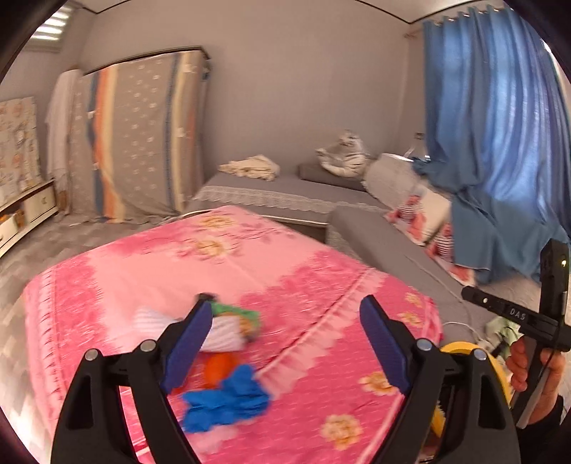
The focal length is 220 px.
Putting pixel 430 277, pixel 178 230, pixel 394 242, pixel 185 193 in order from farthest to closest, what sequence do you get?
pixel 185 193 > pixel 394 242 > pixel 430 277 > pixel 178 230

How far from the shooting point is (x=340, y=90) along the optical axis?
193.5 cm

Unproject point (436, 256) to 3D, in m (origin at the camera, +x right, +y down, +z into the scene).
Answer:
(0.802, 0.073, 0.977)

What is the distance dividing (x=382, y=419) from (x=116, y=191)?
2.409m

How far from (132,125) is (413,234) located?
2.384 metres

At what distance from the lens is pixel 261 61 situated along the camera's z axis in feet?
5.601

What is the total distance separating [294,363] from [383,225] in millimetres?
1220

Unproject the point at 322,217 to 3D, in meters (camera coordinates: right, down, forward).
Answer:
(0.256, -0.178, 1.525)

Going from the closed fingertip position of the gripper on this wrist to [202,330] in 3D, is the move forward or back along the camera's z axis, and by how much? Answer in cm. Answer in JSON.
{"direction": "back", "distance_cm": 3.0}

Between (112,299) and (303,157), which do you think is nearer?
(112,299)

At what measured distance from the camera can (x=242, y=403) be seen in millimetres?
183

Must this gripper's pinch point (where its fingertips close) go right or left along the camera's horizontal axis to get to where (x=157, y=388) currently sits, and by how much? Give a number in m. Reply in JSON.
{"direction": "left", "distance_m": 0.041}

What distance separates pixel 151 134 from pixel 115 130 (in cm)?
44.4

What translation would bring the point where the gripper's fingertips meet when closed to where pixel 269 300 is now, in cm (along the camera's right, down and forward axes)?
(-3.0, 6.9, 25.6)

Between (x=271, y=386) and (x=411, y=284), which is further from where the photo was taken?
(x=411, y=284)

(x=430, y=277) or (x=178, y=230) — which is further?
(x=430, y=277)

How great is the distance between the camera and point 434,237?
3.524 ft

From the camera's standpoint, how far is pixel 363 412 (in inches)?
7.90

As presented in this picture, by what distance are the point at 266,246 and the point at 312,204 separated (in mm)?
1011

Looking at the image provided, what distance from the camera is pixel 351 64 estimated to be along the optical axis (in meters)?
1.778

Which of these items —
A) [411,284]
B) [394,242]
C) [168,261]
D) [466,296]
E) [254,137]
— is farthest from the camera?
[254,137]

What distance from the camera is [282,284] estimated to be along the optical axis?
0.432 m

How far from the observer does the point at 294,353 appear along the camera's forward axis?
290mm

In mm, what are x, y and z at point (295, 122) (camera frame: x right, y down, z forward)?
(99, -1274, 2082)

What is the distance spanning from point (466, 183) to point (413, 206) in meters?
0.415

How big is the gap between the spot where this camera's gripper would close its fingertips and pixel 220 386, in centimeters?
16.2

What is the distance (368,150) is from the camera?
90.14 inches
